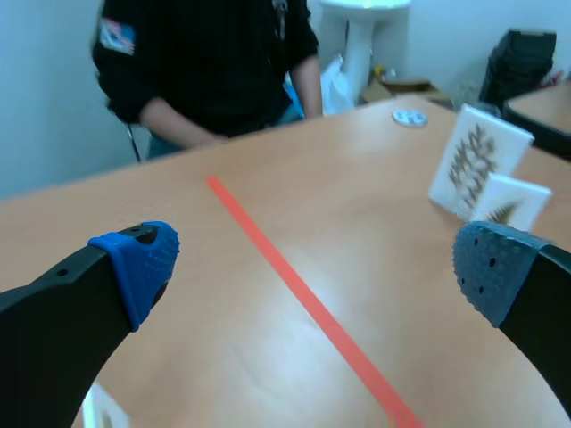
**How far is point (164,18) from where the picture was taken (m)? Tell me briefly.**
Close to 0.701 m.

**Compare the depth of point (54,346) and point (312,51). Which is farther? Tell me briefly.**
Point (312,51), I'd say.

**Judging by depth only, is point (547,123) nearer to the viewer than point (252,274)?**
No

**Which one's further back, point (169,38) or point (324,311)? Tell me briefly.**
Probably point (169,38).

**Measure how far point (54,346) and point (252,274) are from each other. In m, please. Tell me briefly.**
Roughly 0.359 m.

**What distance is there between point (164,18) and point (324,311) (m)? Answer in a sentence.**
The distance is about 0.665 m.

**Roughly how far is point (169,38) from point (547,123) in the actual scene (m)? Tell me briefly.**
approx 0.829 m

